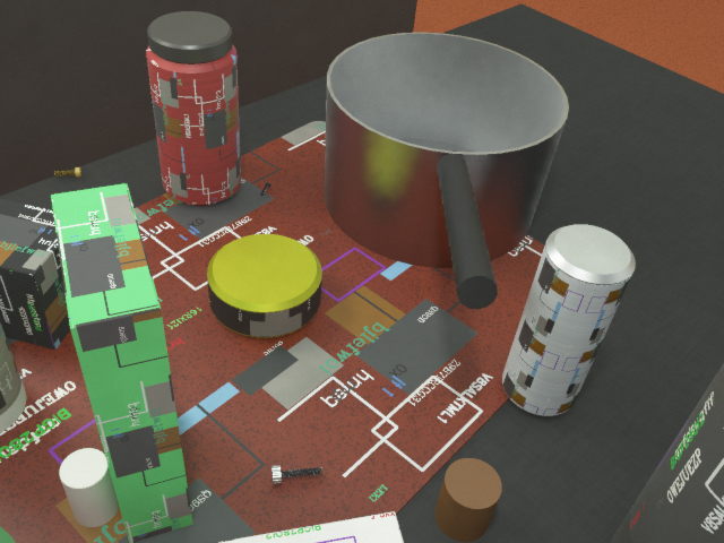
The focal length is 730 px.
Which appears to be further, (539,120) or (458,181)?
(539,120)

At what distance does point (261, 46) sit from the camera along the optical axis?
1024mm

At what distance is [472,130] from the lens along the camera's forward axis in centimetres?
73.0

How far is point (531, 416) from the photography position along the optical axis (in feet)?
1.67

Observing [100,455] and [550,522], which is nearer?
[100,455]

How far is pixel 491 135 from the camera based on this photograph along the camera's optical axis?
0.72m

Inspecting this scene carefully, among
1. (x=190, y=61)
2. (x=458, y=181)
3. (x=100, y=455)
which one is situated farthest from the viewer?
(x=190, y=61)

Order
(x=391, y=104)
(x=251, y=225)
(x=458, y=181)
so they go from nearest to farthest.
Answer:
(x=458, y=181) < (x=251, y=225) < (x=391, y=104)

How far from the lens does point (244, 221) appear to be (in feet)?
2.09

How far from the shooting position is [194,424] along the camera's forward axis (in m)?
0.48

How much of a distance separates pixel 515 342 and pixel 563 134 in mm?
374

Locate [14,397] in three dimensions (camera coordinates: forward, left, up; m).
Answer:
(0.463, 0.219, -0.080)

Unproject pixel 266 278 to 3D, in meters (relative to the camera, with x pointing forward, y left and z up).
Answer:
(0.536, 0.070, -0.005)

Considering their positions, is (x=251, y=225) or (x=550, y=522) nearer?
(x=550, y=522)

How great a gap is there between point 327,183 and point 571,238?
260 millimetres

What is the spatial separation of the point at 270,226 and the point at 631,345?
0.31 metres

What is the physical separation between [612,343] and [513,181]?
14.7 centimetres

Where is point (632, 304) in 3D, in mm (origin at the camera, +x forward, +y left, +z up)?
(602, -222, -27)

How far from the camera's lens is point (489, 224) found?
590 millimetres

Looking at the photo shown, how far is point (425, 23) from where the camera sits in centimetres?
277.3

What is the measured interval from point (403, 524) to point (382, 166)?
10.23 inches

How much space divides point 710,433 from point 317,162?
1.531 feet

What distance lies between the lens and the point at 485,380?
1.733 ft
